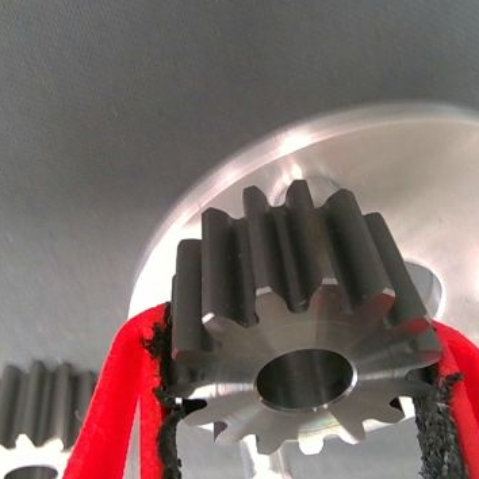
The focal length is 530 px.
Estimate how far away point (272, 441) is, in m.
0.09
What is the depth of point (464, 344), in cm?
8.0
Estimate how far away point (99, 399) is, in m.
0.07
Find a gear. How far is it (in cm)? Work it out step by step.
Pixel: (302, 332)
Edge pixels: (176, 372), (405, 269)
Apparent size = √((405 - 176)² + (372 - 269)²) = 251 px
Physical size ≈ 3.8 cm
Depth = focal length × physical size / apparent size = 530 × 3.8 / 251 = 8.0 cm
